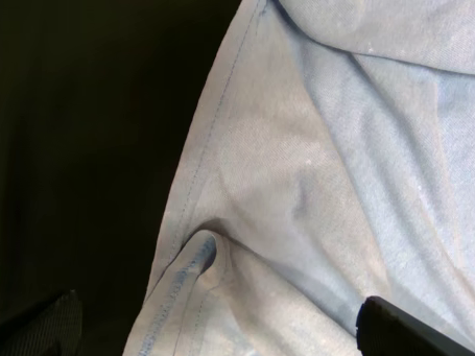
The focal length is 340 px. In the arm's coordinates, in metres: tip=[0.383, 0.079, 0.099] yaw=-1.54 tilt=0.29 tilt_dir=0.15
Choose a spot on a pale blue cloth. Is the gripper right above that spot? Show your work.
Pale blue cloth: pixel (364, 179)
Spot straight below the gripper: (226, 223)
Error right in the image ~ 0.078 m
Error up in the image ~ 0.023 m
Image right, in the arm's axes = (cos(yaw), sin(yaw)) = (cos(-1.54), sin(-1.54)) = (0.031, -1.000)
Image up, in the arm's axes = (-sin(yaw), cos(yaw)) = (1.000, 0.031)
Move = error right * image right + error up * image up = 0.078 * (0.031, -1.000) + 0.023 * (1.000, 0.031) = (0.025, -0.077) m
Goal = tip + move = (0.383, 0.079) + (0.025, -0.077) = (0.408, 0.002) m
Distance to move = sqrt(0.025**2 + (-0.077)**2) = 0.081 m
Lined up (within 0.02 m)? 0.081 >= 0.02, so no
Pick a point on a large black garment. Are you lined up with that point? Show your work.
Large black garment: pixel (45, 89)
Spot straight below the gripper: (226, 223)
Error right in the image ~ -0.092 m
Error up in the image ~ 0.070 m
Image right, in the arm's axes = (cos(yaw), sin(yaw)) = (cos(-1.54), sin(-1.54)) = (0.031, -1.000)
Image up, in the arm's axes = (-sin(yaw), cos(yaw)) = (1.000, 0.031)
Move = error right * image right + error up * image up = -0.092 * (0.031, -1.000) + 0.070 * (1.000, 0.031) = (0.067, 0.094) m
Goal = tip + move = (0.383, 0.079) + (0.067, 0.094) = (0.450, 0.173) m
Distance to move = sqrt(0.067**2 + 0.094**2) = 0.115 m
Lined up (within 0.02 m)? 0.115 >= 0.02, so no
